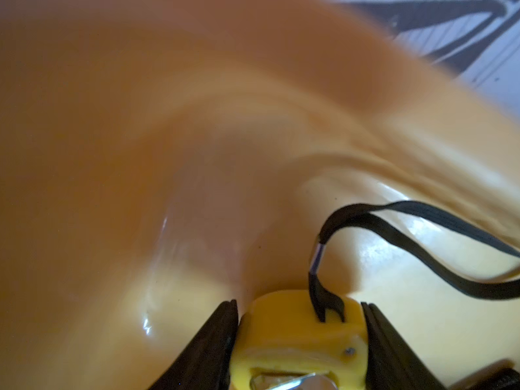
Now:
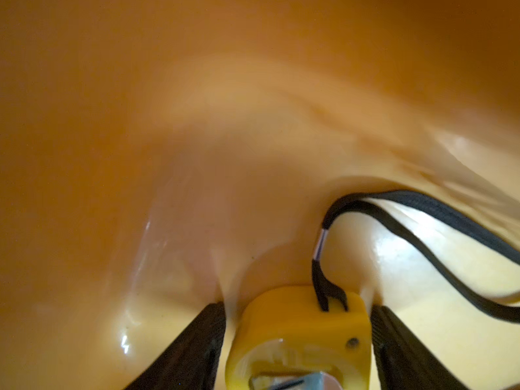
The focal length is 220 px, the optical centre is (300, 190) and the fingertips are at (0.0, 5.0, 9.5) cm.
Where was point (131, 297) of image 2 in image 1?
[151, 284]
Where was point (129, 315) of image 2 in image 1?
[149, 300]
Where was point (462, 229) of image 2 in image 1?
[456, 229]
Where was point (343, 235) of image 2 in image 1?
[336, 240]
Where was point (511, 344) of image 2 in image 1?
[495, 322]
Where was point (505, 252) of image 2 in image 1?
[492, 243]
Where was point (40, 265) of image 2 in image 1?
[73, 258]
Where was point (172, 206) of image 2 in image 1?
[186, 203]
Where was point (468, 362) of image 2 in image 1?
[456, 340]
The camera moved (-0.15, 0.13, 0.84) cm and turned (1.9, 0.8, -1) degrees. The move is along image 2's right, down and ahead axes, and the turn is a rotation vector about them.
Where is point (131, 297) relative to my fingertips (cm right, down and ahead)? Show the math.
Match in image 1: (151, 284)
Lens distortion: small
With the camera's turn undone = (151, 284) rotated by (-1.9, -0.8, 1) degrees = (142, 291)
Shift in x = 142 - 131 = 11 px
Pixels from centre = 142 - 300 = -158 px
Depth = (focal length * move right - pixels from centre * move ahead) / shift = (220 * (-0.15) - (-158) * 0.84) / 11 = (-33 - (-132.72)) / 11 = 99.72 / 11 = 9.1 cm
Right of the camera ≈ -7.0 cm
Down from the camera ≈ 4.1 cm
Offset = (right, down, depth) - fingertips = (-7.0, 4.1, 9.1) - (0.0, 5.0, 9.5) = (-7.0, -0.9, -0.4) cm
Would the fingertips close on that exact spot? no
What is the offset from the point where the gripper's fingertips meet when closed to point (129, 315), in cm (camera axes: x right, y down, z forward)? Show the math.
Match in image 1: (149, 300)
Lens distortion: small
With the camera's turn undone = (149, 300) rotated by (-1.9, -0.8, 1) degrees = (140, 308)
Shift in x = 140 - 129 = 11 px
Pixels from centre = 140 - 300 = -160 px
Depth = (focal length * move right - pixels from centre * move ahead) / shift = (220 * (-0.15) - (-160) * 0.84) / 11 = (-33 - (-134.4)) / 11 = 101.4 / 11 = 9.2 cm
Right of the camera ≈ -7.2 cm
Down from the camera ≈ 4.9 cm
Offset = (right, down, depth) - fingertips = (-7.2, 4.9, 9.2) - (0.0, 5.0, 9.5) = (-7.2, -0.1, -0.3) cm
Would the fingertips close on that exact spot? no
